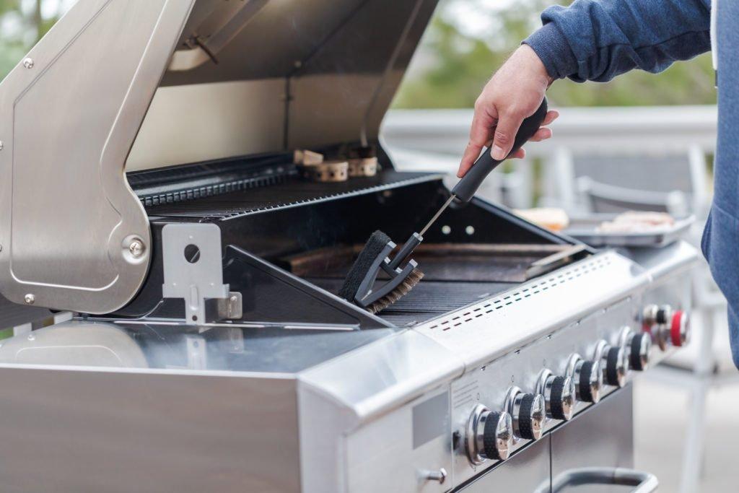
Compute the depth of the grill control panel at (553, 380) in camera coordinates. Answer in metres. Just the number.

2.40

